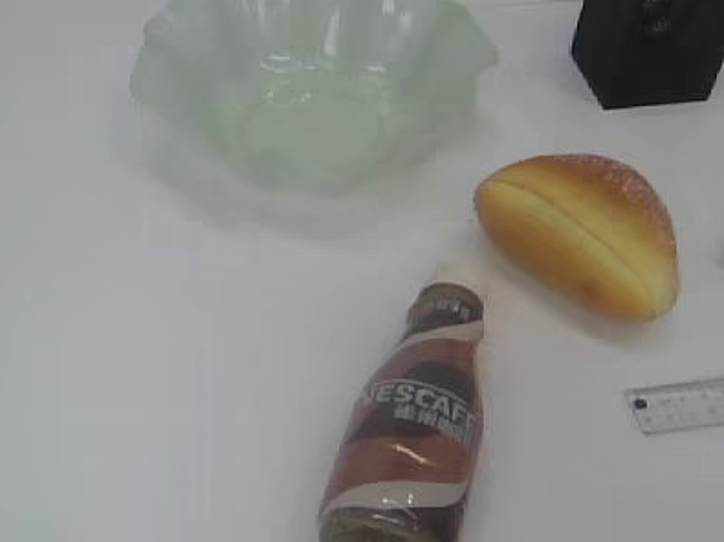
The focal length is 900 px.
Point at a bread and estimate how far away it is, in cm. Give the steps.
Location: (580, 220)
Opposite edges: (493, 176), (676, 273)
Apparent size = √((676 − 493)² + (273 − 176)²) = 207 px
Actual size ≈ 10.4 cm
Distance from the camera = focal length × actual size / apparent size = 900 × 10.4 / 207 = 45.2 cm
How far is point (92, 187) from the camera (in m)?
0.562
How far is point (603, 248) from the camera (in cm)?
44.3
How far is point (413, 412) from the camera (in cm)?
37.3
